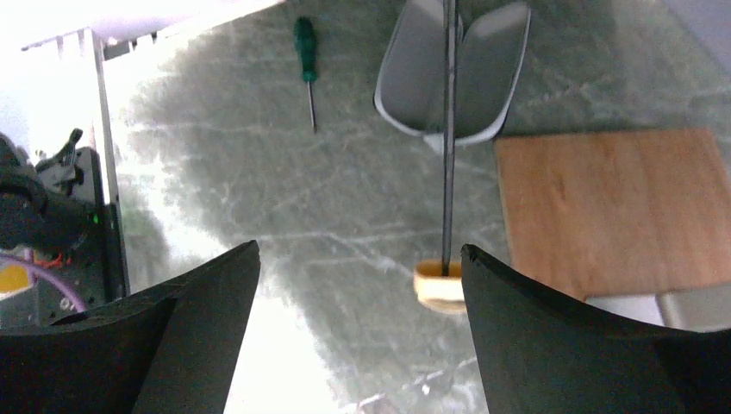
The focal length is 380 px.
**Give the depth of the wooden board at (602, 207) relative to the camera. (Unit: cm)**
37.0 cm.

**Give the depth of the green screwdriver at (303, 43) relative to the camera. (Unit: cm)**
45.9 cm.

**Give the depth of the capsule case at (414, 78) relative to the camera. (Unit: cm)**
42.4 cm.

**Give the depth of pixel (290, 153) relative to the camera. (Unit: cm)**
43.1 cm.

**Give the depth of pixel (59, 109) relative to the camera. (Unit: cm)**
47.8 cm.

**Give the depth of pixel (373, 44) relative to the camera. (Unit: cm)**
47.6 cm.

